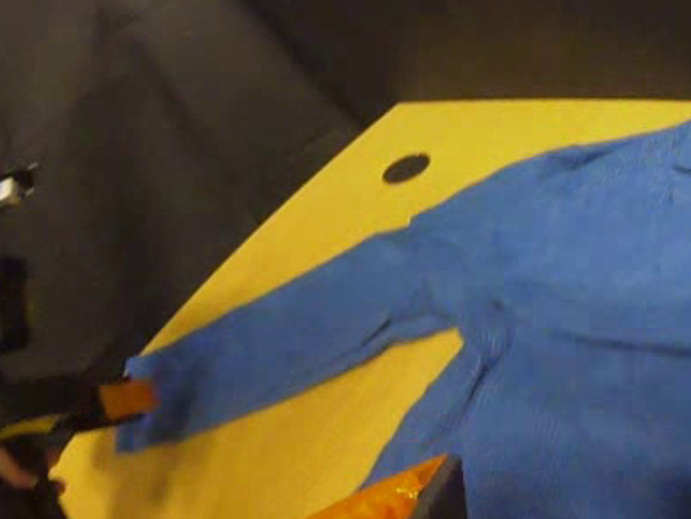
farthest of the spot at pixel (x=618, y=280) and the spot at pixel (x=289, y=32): The spot at pixel (x=289, y=32).
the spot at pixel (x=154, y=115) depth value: 80.2 centimeters.
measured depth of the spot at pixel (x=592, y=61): 46.8 centimeters.
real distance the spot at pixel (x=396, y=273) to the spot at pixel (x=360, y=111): 43.0 centimeters.
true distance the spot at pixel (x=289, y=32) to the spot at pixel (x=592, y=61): 41.8 centimeters.
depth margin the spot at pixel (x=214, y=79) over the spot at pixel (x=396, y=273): 35.4 centimeters.
